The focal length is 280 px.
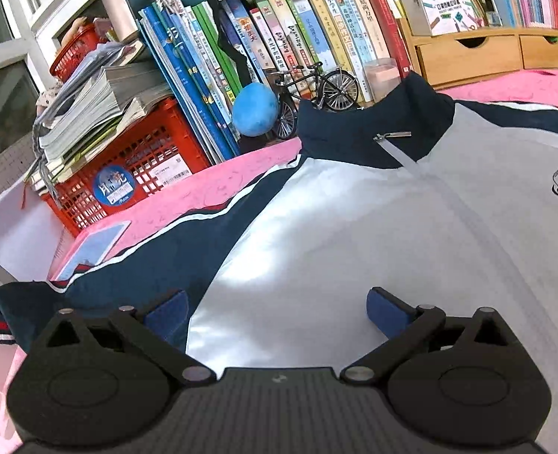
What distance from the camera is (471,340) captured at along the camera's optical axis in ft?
0.205

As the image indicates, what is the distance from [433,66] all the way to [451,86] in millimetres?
44

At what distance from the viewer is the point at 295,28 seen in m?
0.336

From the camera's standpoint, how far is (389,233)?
17.2 centimetres

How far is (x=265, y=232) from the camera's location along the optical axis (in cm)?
21.5

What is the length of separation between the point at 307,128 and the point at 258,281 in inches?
6.63

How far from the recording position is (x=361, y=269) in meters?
0.161

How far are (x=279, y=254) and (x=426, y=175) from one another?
0.133 metres

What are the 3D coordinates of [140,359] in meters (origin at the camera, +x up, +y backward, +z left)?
(-0.034, -0.060, 0.036)

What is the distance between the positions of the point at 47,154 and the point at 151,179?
0.201 meters

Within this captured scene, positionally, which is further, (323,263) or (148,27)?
(148,27)

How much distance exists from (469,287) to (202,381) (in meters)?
0.132

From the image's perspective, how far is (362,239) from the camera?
17.9 cm

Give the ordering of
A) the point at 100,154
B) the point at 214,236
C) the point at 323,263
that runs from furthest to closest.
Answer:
1. the point at 100,154
2. the point at 214,236
3. the point at 323,263

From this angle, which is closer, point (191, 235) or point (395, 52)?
point (191, 235)

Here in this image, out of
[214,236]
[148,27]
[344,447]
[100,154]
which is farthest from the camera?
[100,154]

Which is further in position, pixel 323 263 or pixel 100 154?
pixel 100 154

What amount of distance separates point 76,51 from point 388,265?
21.81 inches

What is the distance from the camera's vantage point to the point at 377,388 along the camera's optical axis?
5.5cm

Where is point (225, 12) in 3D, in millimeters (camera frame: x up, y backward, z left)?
(310, -308, 77)

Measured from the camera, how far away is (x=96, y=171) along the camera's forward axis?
1.317ft

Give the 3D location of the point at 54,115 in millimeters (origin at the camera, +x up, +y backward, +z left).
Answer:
(187, -326, 378)

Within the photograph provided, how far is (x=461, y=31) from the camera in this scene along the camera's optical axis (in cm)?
28.5
